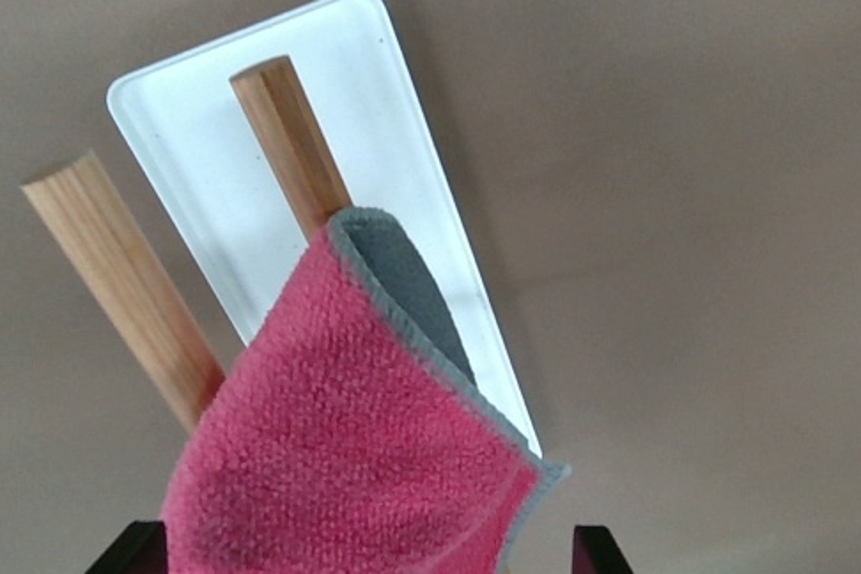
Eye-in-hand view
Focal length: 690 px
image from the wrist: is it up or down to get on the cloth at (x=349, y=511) Up.
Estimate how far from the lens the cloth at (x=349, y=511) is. 153 millimetres.
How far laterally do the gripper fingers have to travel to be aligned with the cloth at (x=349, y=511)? Left: 5 millimetres.
